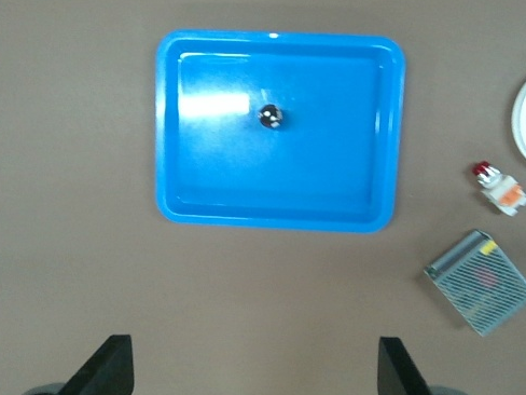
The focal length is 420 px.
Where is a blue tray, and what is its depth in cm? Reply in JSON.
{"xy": [319, 171], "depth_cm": 60.3}
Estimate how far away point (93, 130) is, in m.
0.61
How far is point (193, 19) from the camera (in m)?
0.58
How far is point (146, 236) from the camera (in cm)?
62.7
